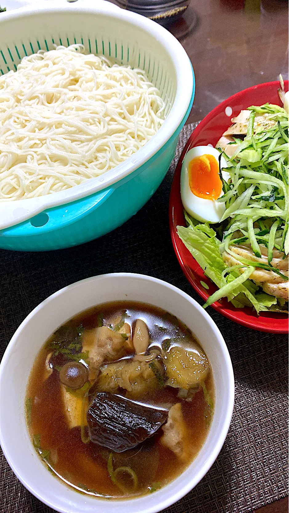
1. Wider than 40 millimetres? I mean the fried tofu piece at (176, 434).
No.
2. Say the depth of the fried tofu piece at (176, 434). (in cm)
~24.0 centimetres.
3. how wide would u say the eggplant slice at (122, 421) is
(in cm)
~2.9 centimetres.
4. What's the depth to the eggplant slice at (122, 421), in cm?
~23.8 centimetres.
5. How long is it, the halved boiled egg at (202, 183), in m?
~0.053 metres.
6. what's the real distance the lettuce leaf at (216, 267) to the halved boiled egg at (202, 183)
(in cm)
~6.2 centimetres.
